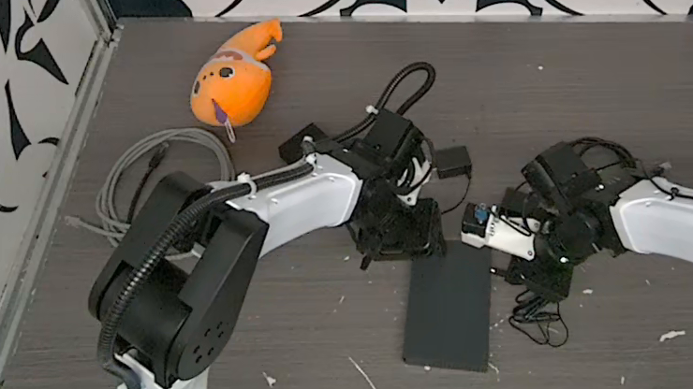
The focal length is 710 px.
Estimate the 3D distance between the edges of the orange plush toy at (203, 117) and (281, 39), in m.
0.199
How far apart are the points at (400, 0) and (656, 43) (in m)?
0.461
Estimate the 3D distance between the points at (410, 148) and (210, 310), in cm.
35.5
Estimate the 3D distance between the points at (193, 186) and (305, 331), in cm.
41.9
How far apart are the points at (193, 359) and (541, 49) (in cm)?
89.1
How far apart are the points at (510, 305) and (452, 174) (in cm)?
21.5
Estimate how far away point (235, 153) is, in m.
1.048
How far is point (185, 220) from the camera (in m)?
0.561
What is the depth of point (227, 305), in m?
0.501
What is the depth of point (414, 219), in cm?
85.9
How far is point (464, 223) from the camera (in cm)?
85.0
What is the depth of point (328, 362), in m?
0.870
